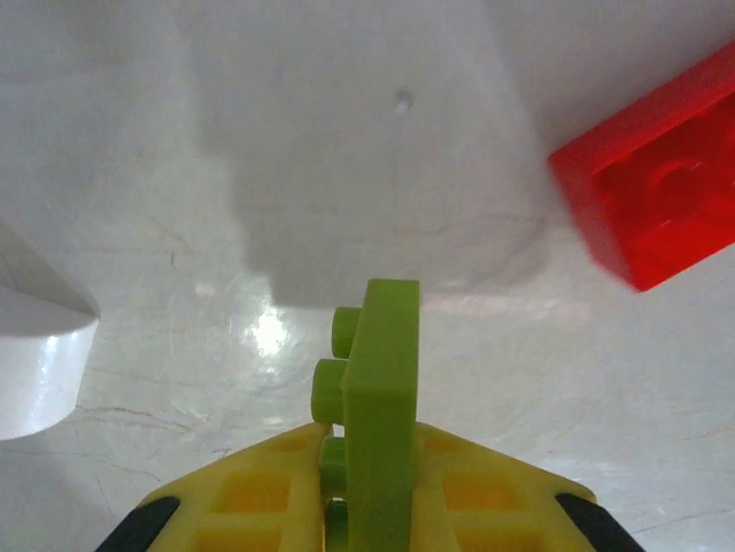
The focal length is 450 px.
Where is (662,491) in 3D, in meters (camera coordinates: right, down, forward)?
(0.104, 0.074, 0.154)

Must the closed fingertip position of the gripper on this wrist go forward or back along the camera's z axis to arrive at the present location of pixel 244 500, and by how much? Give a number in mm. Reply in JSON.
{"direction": "back", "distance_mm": 24}

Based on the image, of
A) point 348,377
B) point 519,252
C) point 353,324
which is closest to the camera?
point 348,377

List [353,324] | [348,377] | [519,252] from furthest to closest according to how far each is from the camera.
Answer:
[519,252] → [353,324] → [348,377]

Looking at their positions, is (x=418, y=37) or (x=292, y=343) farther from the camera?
(x=292, y=343)

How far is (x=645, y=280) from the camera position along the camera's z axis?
9.6cm

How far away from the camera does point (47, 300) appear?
0.373 ft

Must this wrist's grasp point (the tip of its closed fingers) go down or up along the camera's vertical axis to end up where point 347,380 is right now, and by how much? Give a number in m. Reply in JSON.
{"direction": "up", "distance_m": 0.021}

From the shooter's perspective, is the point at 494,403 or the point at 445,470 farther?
the point at 494,403

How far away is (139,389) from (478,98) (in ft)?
0.383

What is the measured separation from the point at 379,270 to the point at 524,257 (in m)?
0.038

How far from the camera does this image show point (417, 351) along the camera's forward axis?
7.0 cm

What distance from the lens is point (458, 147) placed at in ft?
0.345

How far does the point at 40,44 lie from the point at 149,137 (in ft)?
0.087

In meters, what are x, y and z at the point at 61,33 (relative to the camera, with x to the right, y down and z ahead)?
(-0.062, -0.050, 0.092)

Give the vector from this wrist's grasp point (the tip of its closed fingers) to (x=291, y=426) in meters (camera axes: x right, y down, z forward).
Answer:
(-0.021, 0.009, 0.041)

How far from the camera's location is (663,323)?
127mm

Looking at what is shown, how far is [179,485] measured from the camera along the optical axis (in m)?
0.066

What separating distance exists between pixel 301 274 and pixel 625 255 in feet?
0.243

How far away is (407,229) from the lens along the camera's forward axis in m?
0.112

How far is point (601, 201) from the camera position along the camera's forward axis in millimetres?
91

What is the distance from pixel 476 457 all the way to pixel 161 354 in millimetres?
88

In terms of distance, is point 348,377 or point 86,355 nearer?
point 348,377

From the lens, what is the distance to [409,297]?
0.294 feet

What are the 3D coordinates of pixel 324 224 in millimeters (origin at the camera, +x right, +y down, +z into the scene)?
(-9, -13, 111)

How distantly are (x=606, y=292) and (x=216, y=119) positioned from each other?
109 mm

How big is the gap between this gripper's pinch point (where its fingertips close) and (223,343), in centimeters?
5.1
